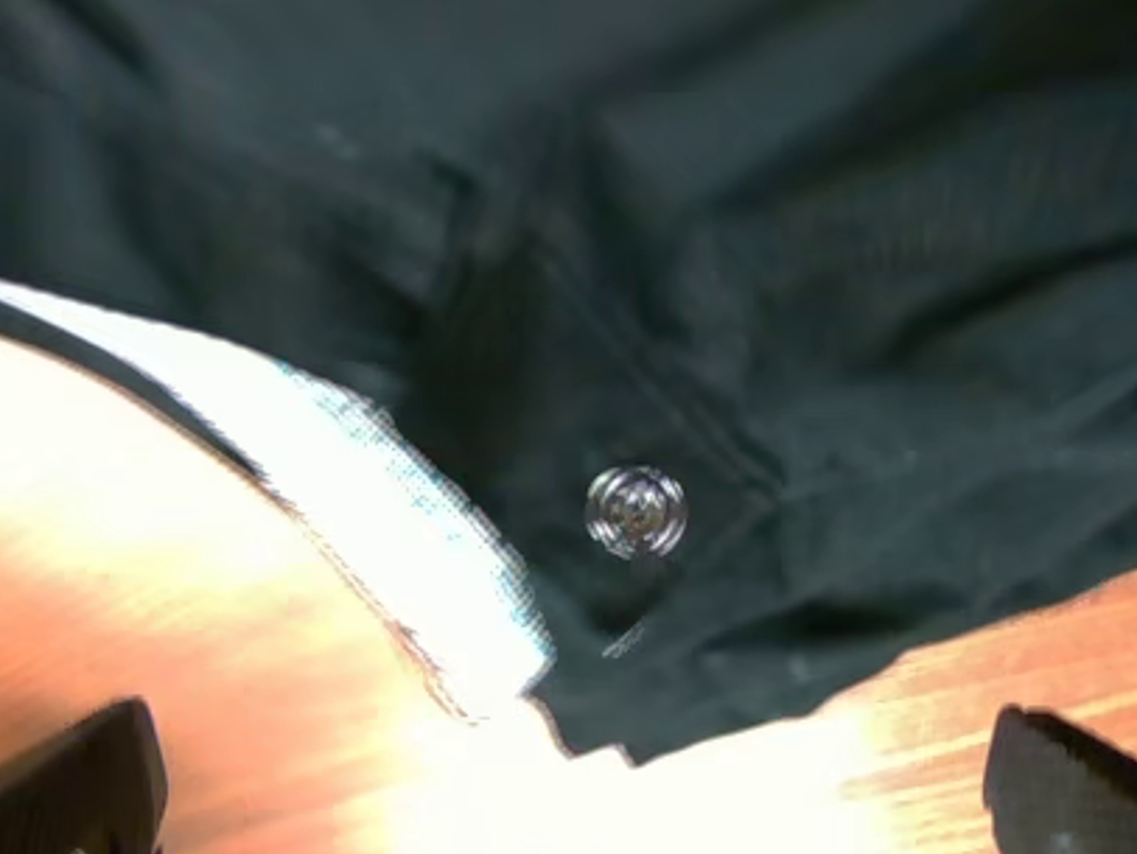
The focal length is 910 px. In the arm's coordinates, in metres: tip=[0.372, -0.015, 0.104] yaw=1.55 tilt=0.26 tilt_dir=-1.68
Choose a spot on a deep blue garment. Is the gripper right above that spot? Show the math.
Deep blue garment: at (933, 222)
Where the gripper would land: (730, 375)
Gap right in the image ≈ 0.037 m
Gap up in the image ≈ 0.035 m
Image right, in the arm's axes = (cos(yaw), sin(yaw)) = (cos(1.55), sin(1.55)) = (0.021, 1.000)
Image up, in the arm's axes = (-sin(yaw), cos(yaw)) = (-1.000, 0.021)
Move = gap right · image right + gap up · image up = 0.037 · (0.021, 1.000) + 0.035 · (-1.000, 0.021) = (-0.034, 0.038) m
Goal = tip + move = (0.372, -0.015) + (-0.034, 0.038) = (0.338, 0.023) m
Distance to move = √((-0.034)² + 0.038²) = 0.051 m
Lined up (within 0.02 m)? 0.051 ≥ 0.02, so no
